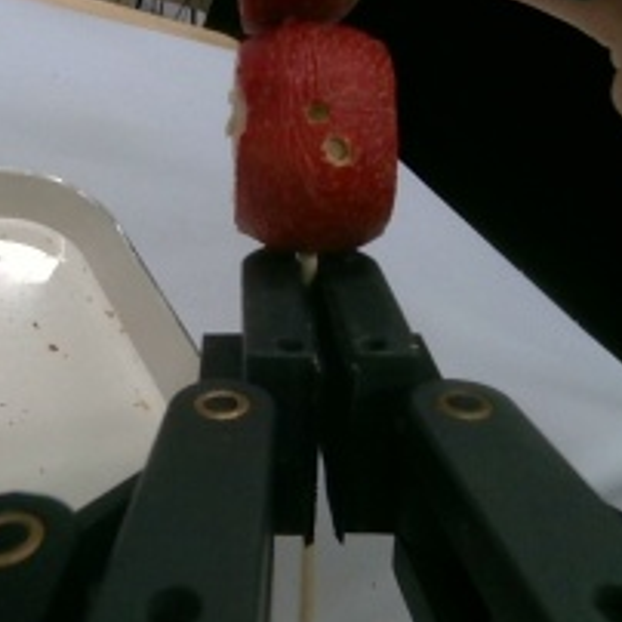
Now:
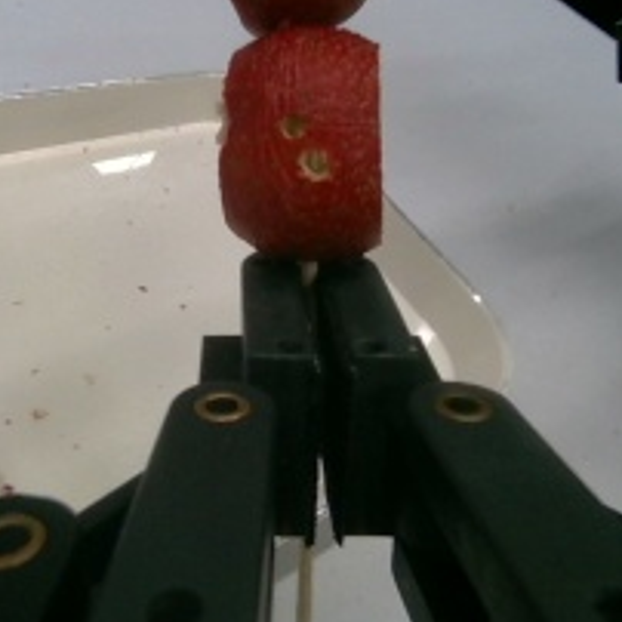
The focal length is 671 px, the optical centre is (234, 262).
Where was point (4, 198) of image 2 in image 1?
out of view
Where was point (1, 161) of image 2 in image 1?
out of view
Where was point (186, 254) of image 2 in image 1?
out of view
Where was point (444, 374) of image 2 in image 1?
hidden
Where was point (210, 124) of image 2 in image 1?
[20, 221]
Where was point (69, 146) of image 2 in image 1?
out of view
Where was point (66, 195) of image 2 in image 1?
out of view
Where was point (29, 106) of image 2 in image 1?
out of view
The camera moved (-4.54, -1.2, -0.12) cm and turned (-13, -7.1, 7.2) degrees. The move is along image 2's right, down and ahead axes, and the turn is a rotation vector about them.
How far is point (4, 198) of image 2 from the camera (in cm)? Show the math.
Match in image 1: out of view, so can't triangulate
Depth ~ 19.8 cm
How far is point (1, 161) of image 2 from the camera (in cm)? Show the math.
Match in image 1: out of view, so can't triangulate
Depth ~ 20.8 cm
